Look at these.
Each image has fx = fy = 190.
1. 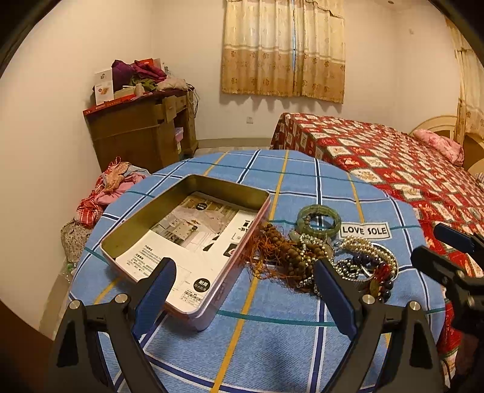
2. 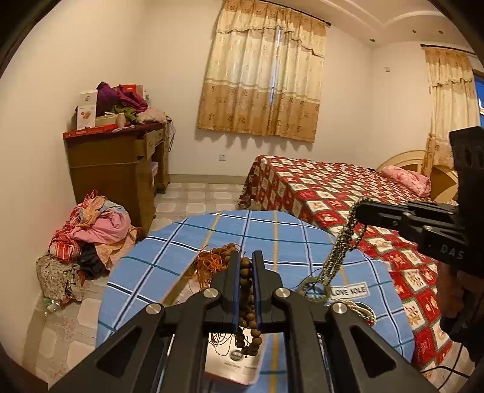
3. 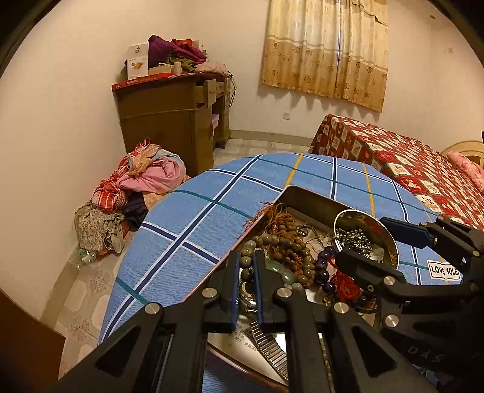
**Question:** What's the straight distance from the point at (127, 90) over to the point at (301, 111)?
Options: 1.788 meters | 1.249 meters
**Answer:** 1.788 meters

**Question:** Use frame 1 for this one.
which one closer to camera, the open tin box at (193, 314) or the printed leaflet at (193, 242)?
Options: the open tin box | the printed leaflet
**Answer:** the open tin box

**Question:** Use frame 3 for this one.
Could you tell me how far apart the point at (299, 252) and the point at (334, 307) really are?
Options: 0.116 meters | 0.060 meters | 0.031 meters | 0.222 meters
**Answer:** 0.116 meters

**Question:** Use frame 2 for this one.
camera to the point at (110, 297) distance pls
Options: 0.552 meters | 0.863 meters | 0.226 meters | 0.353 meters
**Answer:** 0.226 meters

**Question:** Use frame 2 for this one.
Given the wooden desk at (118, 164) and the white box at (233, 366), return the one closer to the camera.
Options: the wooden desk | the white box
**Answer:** the white box

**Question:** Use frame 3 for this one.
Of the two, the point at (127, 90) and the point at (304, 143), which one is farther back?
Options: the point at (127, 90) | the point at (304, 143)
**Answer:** the point at (304, 143)

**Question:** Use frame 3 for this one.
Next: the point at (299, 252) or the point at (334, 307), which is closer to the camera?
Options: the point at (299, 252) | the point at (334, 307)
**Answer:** the point at (334, 307)

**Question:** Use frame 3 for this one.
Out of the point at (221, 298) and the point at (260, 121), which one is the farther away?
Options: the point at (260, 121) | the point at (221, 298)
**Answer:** the point at (260, 121)

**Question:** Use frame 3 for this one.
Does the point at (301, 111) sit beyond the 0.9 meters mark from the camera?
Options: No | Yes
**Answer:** Yes

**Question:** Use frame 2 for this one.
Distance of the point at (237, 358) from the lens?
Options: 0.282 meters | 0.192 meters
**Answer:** 0.192 meters

